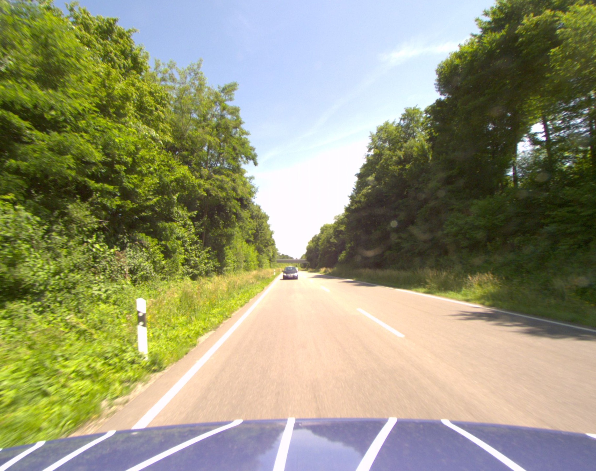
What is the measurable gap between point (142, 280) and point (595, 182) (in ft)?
62.7

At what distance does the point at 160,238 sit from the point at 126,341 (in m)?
10.0

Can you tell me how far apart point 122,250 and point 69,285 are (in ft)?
14.3

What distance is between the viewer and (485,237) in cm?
1945

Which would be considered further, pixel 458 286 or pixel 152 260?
pixel 458 286

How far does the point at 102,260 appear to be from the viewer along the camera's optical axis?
9331 mm

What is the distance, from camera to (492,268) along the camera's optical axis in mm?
16027

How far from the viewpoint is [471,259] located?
18842 millimetres

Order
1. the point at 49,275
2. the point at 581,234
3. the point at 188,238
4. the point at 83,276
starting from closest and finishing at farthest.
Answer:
the point at 49,275 < the point at 83,276 < the point at 581,234 < the point at 188,238

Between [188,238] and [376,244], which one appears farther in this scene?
[376,244]

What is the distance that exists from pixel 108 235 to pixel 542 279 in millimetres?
17114

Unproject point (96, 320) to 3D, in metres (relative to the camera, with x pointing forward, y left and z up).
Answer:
(7.40, 5.20, -2.19)

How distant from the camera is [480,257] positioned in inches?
725

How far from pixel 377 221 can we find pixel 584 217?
2588 centimetres

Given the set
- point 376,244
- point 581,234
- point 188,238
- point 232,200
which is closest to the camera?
point 581,234

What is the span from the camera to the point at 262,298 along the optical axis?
1537cm

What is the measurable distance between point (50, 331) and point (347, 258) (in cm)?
5850

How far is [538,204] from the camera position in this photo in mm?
15253

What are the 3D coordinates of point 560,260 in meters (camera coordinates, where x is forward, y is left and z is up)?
(12.60, -10.87, -1.07)

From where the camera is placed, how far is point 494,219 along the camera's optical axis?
58.5 ft

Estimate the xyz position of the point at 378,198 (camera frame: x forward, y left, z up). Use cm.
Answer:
(3766, -984, 434)

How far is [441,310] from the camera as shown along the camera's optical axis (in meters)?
9.81

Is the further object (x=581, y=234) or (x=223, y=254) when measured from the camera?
(x=223, y=254)
